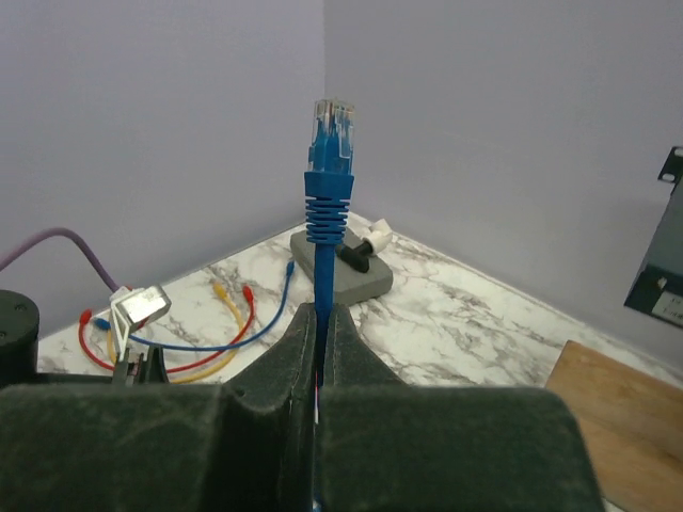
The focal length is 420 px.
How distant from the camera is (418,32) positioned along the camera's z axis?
70.0 cm

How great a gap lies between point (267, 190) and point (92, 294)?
1.270ft

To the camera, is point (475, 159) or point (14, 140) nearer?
point (14, 140)

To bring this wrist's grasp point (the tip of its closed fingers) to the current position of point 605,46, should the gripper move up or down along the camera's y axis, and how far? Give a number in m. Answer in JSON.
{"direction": "up", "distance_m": 0.290}

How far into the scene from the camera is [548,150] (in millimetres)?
631

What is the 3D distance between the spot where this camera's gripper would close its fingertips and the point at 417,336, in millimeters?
535

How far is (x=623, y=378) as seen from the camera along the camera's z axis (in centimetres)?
58.5

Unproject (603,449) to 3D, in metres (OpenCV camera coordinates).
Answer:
(0.309, 0.228, 0.494)

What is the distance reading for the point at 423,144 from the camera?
0.786 m

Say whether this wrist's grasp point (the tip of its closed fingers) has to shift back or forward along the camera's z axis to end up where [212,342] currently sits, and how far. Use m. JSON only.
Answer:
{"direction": "forward", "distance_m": 0.485}

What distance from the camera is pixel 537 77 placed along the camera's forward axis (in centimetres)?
59.9

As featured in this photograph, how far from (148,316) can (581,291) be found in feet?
2.116

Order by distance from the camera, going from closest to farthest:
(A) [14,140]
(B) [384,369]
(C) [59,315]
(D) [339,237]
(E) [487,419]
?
(E) [487,419]
(B) [384,369]
(D) [339,237]
(A) [14,140]
(C) [59,315]

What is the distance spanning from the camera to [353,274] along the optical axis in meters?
0.710

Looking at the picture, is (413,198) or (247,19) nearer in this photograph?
(247,19)

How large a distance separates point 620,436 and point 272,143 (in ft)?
2.470

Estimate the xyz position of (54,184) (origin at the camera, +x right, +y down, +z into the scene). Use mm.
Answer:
(-419, -108, 599)

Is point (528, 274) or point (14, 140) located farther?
point (528, 274)

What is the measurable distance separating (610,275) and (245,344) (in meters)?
0.567

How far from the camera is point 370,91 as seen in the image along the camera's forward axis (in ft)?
2.691

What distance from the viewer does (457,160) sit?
2.459 feet

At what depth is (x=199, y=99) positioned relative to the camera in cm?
70.6

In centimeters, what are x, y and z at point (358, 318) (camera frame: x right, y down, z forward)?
(2.2, 9.9, 68.9)

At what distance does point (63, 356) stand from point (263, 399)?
26.51 inches

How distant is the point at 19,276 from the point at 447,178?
71.5cm

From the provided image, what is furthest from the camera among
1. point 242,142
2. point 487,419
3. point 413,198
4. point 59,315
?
point 413,198

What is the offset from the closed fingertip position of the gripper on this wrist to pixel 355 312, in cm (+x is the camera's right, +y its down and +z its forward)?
(2.5, 7.0, 55.2)
